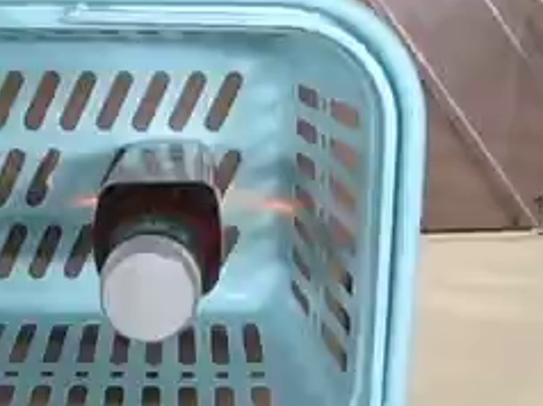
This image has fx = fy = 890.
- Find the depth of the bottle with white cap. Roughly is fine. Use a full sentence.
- The distance from the camera to the bottle with white cap is 16 inches.
